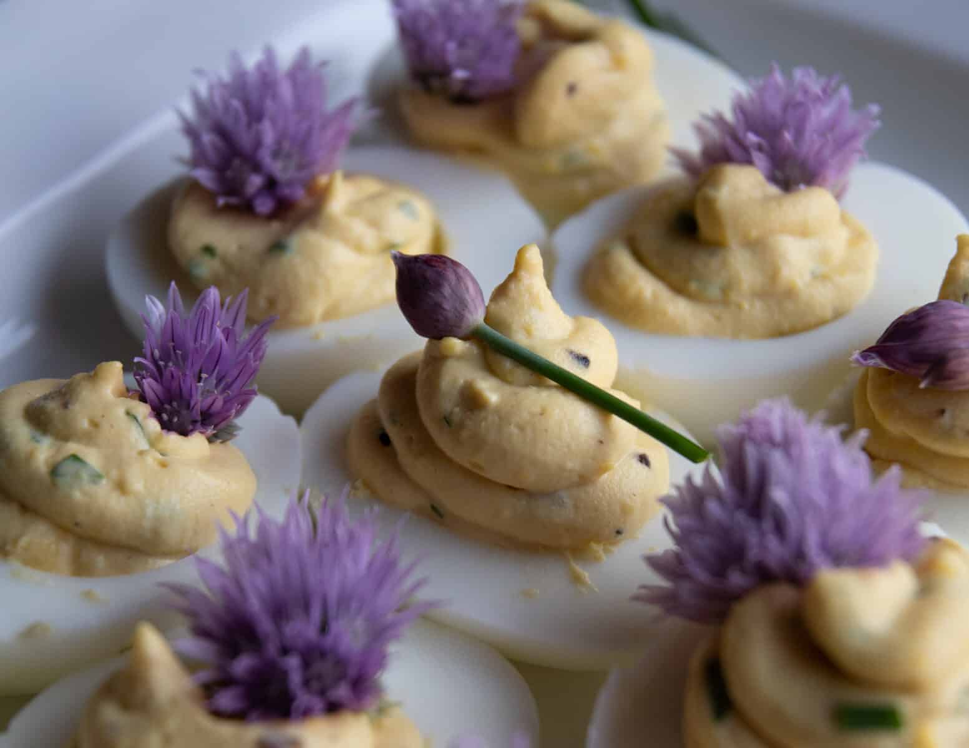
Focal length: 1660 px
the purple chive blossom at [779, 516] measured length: 0.03 m
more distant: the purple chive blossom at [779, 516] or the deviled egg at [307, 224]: the deviled egg
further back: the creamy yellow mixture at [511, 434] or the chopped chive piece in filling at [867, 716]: the creamy yellow mixture
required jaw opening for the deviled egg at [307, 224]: 0.05 m
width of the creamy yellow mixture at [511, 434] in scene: 0.03 m
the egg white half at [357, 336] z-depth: 0.21 m
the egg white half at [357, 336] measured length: 0.06 m
